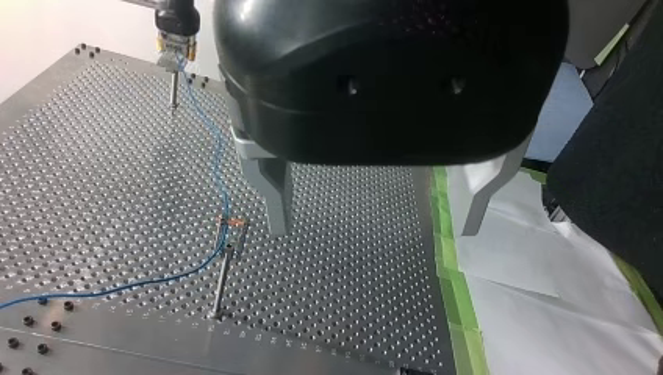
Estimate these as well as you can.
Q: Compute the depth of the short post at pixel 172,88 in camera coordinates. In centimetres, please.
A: 95.1
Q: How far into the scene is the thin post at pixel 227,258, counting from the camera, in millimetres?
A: 560
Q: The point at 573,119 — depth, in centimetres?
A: 131.6
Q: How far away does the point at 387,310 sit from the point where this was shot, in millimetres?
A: 699
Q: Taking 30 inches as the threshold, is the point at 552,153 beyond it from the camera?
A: yes
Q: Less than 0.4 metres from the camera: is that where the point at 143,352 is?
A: no
